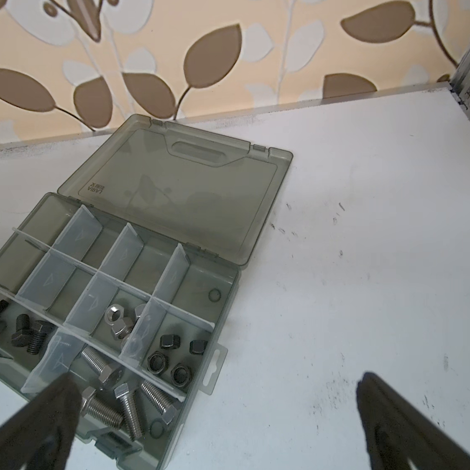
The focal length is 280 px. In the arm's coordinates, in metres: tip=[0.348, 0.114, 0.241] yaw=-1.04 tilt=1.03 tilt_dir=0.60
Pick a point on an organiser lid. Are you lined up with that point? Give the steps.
Organiser lid: pixel (180, 188)
Where the gripper would land if lowered vertically: (242, 408)
Error right in the picture ≈ -0.077 m
Error up in the picture ≈ 0.268 m
Picture right, in the arm's axes = (cos(yaw), sin(yaw)) = (cos(-1.04), sin(-1.04)) = (0.506, -0.862)
Picture up, in the arm's axes = (-sin(yaw), cos(yaw)) = (0.862, 0.506)
Move = error right · picture right + error up · picture up = -0.077 · (0.506, -0.862) + 0.268 · (0.862, 0.506) = (0.192, 0.202) m
Goal = tip + move = (0.348, 0.114) + (0.192, 0.202) = (0.540, 0.316) m
Length of the move = √(0.192² + 0.202²) = 0.279 m
Lined up (within 0.02 m)? 0.279 ≥ 0.02, so no
